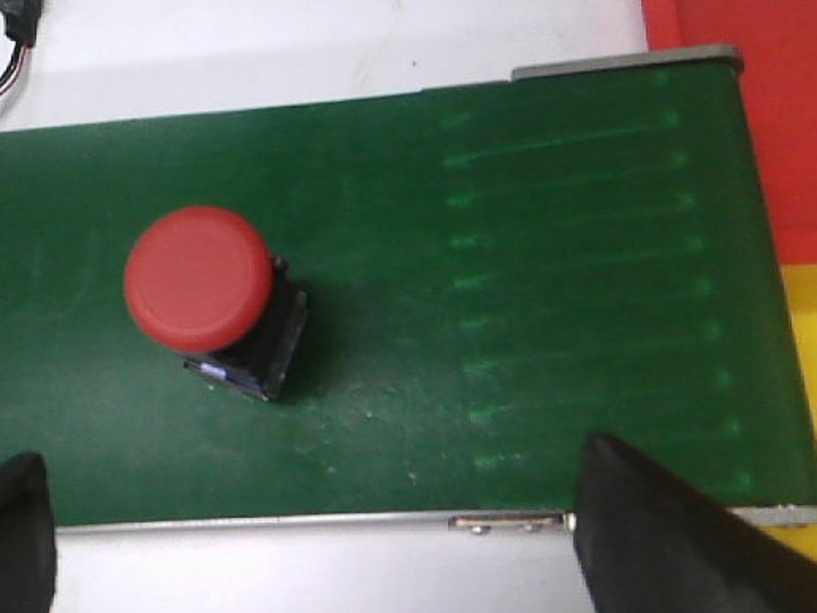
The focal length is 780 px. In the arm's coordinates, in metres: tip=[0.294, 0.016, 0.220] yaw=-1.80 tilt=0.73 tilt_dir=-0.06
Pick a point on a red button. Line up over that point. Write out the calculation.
Red button: at (201, 263)
Where the gripper would land: (403, 552)
Error right in the picture ≈ -0.039 m
Error up in the picture ≈ 0.066 m
Picture right, in the arm's axes = (cos(yaw), sin(yaw)) = (cos(-1.80), sin(-1.80)) = (-0.227, -0.974)
Picture up, in the arm's axes = (-sin(yaw), cos(yaw)) = (0.974, -0.227)
Move = error right × picture right + error up × picture up = -0.039 × (-0.227, -0.974) + 0.066 × (0.974, -0.227) = (0.073, 0.023) m
New position = tip + move = (0.294, 0.016) + (0.073, 0.023) = (0.367, 0.039) m
Distance to move = √(0.073² + 0.023²) = 0.077 m
Lined up already (within 0.02 m)? 0.077 ≥ 0.02, so no
